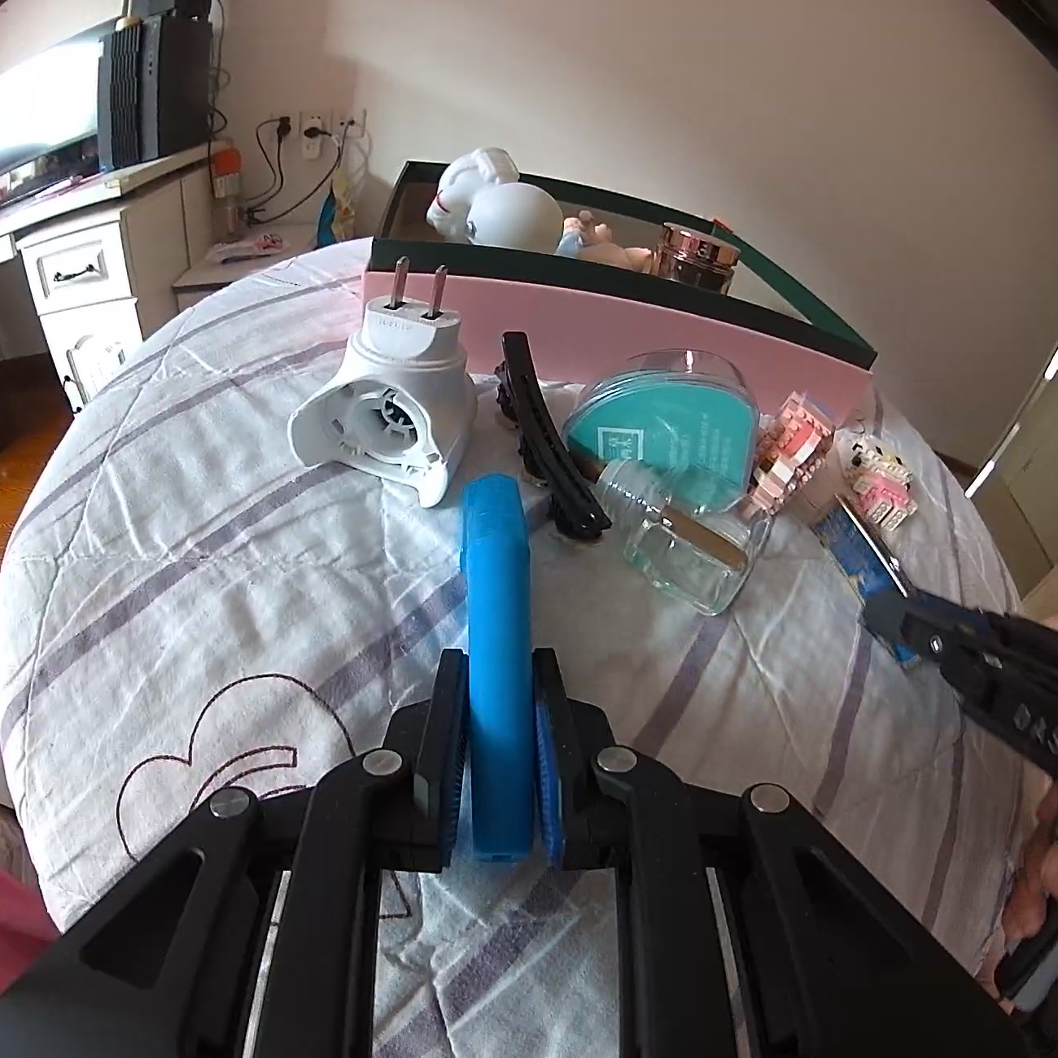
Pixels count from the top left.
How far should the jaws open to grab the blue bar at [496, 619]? 0.013 m
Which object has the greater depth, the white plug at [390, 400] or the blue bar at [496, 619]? the white plug
